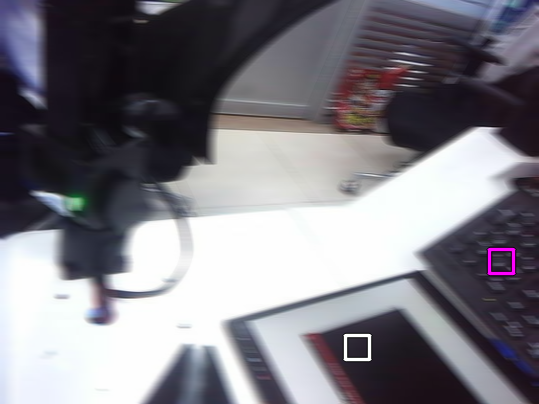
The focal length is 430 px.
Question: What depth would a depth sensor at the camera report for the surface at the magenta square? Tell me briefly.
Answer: The surface at the magenta square sits about 0.445 m away.

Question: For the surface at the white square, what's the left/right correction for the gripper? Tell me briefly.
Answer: Probably 0.107 m to the right.

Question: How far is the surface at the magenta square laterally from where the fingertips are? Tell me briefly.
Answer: Close to 0.272 m to the right.

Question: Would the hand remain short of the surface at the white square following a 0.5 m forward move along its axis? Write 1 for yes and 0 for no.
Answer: 0

